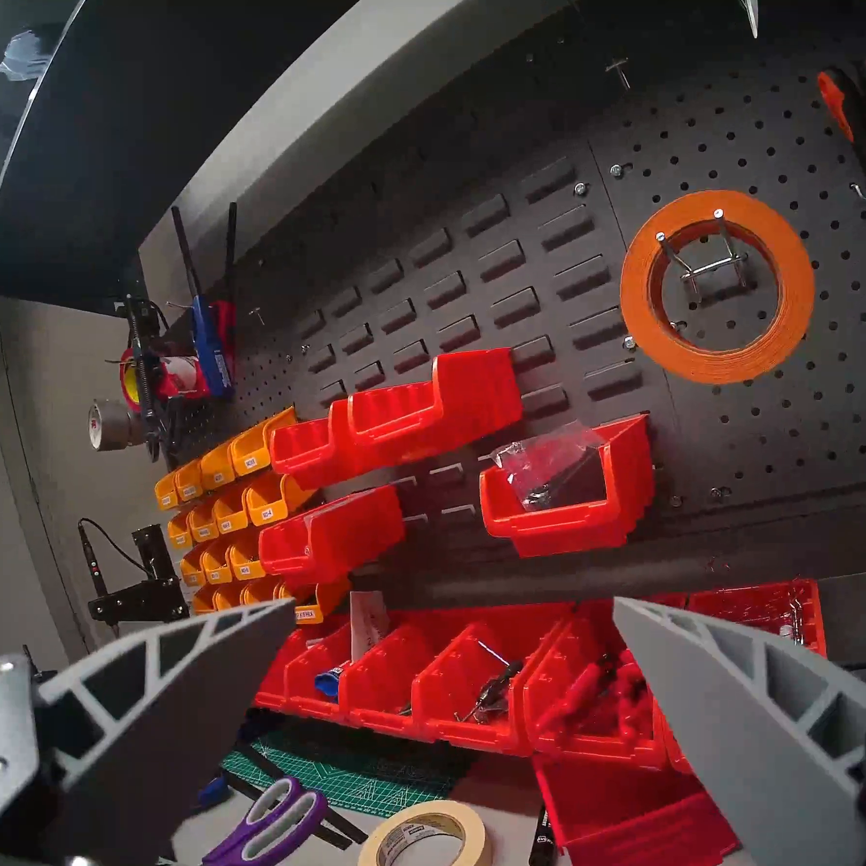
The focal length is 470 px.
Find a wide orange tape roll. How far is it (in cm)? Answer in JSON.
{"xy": [685, 218], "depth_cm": 26.3}
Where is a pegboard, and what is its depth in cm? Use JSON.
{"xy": [482, 225], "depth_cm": 47.4}
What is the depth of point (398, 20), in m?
0.579
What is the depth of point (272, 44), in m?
0.501
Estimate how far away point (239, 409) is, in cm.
77.8
